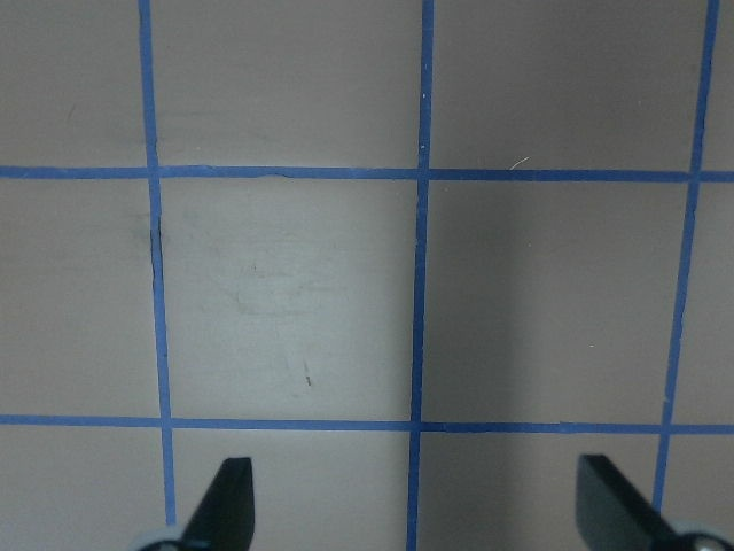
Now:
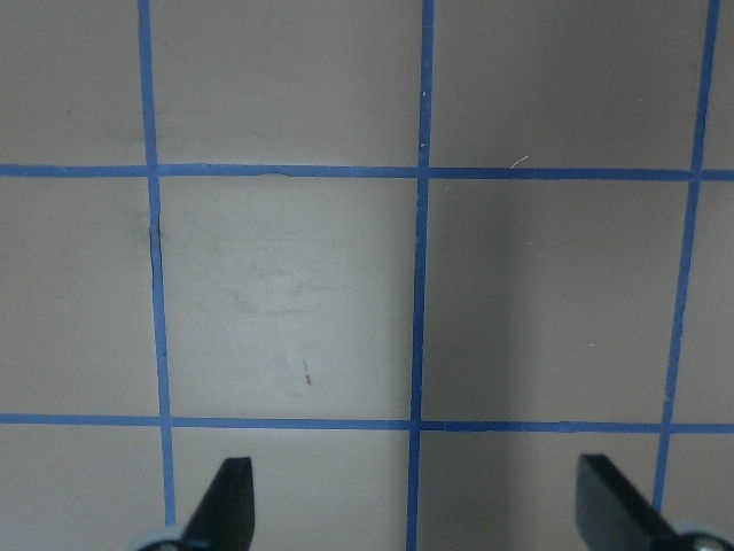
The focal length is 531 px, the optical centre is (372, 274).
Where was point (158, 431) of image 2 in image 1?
[159, 432]
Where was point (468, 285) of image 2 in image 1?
[468, 286]
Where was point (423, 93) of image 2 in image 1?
[423, 95]
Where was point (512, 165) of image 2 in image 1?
[511, 167]
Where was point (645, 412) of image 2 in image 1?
[644, 413]
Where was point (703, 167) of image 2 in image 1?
[702, 168]
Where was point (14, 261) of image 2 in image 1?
[15, 262]
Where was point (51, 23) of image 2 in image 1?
[52, 25]
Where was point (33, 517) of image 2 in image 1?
[34, 518]
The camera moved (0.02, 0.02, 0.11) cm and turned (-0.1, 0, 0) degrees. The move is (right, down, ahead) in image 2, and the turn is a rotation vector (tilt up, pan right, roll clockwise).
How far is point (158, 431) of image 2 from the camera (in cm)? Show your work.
In image 1: (159, 432)
Lens distortion: small
Without the rotation = (159, 432) rotated by (0.1, 0, 0) degrees = (159, 431)
Shift in x = 159 - 158 = 1 px, too small to triangulate
Estimated depth ~ 51.6 cm
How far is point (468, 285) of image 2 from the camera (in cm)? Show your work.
In image 1: (468, 286)
Lens distortion: small
Without the rotation = (468, 286) rotated by (0.1, 0, 0) degrees = (468, 285)
Shift in x = 468 - 468 = 0 px, too small to triangulate
Estimated depth ~ 49.0 cm
